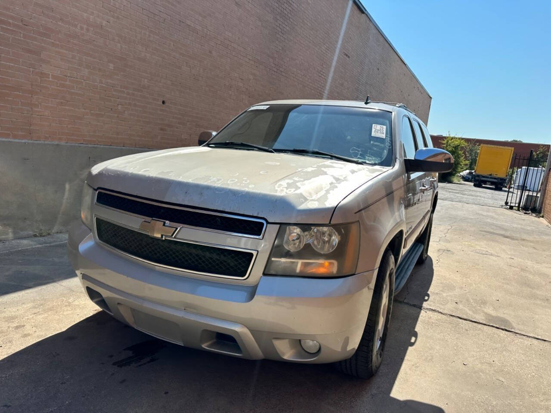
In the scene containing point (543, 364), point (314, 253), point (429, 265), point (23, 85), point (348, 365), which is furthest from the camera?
point (429, 265)

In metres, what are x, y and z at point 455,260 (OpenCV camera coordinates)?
(2.77, 0.83, 6.15)

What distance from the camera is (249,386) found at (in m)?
2.40

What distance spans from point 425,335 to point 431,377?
0.70 meters

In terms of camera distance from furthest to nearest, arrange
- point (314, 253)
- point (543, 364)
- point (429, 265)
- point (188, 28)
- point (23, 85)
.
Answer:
1. point (188, 28)
2. point (429, 265)
3. point (23, 85)
4. point (543, 364)
5. point (314, 253)

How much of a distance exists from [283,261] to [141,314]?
33.5 inches

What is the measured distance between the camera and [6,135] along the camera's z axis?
4695 mm

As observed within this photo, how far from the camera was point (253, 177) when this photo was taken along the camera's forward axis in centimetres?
224

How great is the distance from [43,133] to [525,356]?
18.8 ft

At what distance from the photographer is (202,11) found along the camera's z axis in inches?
290

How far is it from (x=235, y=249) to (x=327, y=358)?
2.46 ft

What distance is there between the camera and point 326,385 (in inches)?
98.1

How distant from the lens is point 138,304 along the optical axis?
2105 millimetres

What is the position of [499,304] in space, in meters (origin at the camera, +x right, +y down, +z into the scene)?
(2.42, 1.06, 4.32)

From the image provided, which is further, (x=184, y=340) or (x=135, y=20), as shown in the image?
(x=135, y=20)

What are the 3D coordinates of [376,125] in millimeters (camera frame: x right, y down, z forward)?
(846, -680, 3361)

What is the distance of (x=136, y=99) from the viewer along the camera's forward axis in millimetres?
6352

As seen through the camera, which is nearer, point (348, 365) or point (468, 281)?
point (348, 365)

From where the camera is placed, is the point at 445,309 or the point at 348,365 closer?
the point at 348,365

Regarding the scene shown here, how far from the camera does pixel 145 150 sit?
21.6 ft

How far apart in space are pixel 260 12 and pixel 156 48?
3524 mm

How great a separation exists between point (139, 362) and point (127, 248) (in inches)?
31.8

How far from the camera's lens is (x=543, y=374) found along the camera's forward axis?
294 cm
